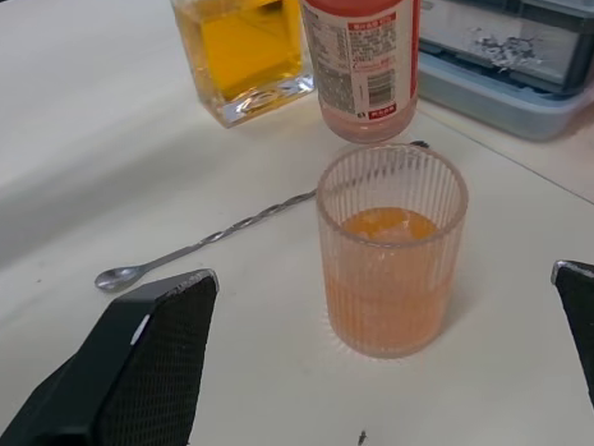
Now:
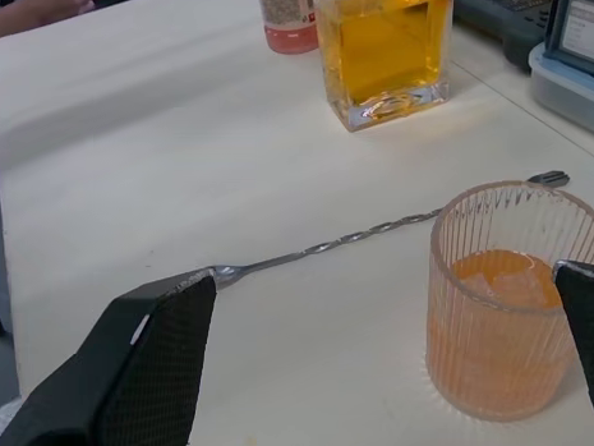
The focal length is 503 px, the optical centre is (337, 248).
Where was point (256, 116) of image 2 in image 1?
[129, 123]
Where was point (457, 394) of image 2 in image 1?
[361, 339]
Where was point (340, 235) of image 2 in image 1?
[232, 223]
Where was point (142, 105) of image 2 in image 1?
[0, 124]
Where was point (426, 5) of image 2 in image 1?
[280, 3]
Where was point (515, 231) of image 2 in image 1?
[387, 188]
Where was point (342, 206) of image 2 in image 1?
[230, 196]
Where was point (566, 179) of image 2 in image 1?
[426, 147]
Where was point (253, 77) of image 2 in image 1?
[119, 85]
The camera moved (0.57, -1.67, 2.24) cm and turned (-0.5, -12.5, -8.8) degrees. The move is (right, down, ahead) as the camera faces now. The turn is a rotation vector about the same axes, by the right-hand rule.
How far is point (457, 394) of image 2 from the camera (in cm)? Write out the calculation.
Same point in image 1: (361, 339)
Lens distortion: small
Without the rotation = (361, 339) rotated by (0.5, 12.5, 8.8) degrees = (459, 349)
Disparity in y = 349 − 394 = -45 px
Pixels from centre = 349 − 248 = 101 px
Depth = (focal length × move down − pixels from centre × move ahead) / disparity = (503 × (-1.67) − 101 × 2.24) / (-45) = (-840.01 − 226.24) / (-45) = -1066.25 / (-45) = 23.7 cm
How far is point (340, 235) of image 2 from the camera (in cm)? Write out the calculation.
Same point in image 1: (232, 223)
Lens distortion: small
Without the rotation = (232, 223) rotated by (0.5, 12.5, 8.8) degrees = (348, 212)
Disparity in y = 212 − 235 = -23 px
Pixels from centre = 212 − 248 = -36 px
Depth = (focal length × move down − pixels from centre × move ahead) / disparity = (503 × (-1.67) − (-36) × 2.24) / (-23) = (-840.01 − (-80.64)) / (-23) = -759.37 / (-23) = 33.0 cm
